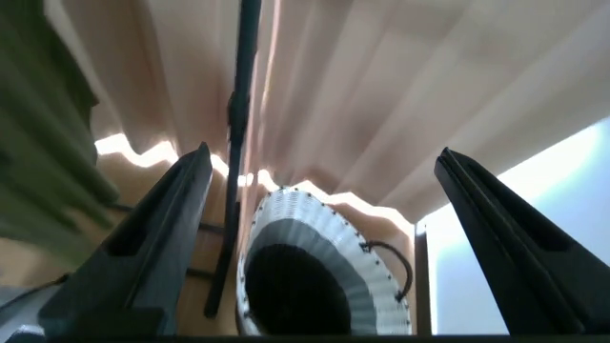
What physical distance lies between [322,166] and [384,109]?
13.86 inches

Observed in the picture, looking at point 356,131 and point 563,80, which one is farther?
point 356,131

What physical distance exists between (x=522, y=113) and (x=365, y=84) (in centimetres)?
40.4

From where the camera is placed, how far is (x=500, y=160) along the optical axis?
892mm

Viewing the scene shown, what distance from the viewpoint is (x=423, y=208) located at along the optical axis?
3.986 ft

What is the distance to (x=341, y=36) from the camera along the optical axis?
25.26 inches

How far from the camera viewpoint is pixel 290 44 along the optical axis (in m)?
0.674

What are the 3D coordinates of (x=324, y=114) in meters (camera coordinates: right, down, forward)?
(0.066, -0.165, 0.878)

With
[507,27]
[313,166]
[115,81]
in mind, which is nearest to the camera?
[507,27]

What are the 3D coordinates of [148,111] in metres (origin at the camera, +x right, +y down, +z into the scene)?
(-0.470, -0.187, 0.947)

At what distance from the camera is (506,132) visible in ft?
2.682

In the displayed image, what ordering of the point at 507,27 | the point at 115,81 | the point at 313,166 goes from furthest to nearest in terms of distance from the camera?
the point at 313,166
the point at 115,81
the point at 507,27

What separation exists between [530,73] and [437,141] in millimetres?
280

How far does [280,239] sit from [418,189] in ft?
1.853

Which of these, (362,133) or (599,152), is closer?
(599,152)

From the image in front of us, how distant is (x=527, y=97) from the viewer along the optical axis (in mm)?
726

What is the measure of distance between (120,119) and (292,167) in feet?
1.920

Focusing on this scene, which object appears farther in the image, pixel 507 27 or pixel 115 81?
pixel 115 81

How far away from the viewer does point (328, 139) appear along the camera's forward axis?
3.222 feet

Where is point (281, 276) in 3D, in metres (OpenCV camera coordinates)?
(-0.058, 0.311, 0.923)

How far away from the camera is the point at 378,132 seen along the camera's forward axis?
3.029 ft

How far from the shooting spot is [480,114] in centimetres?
79.3

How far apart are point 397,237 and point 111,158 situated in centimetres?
112.9
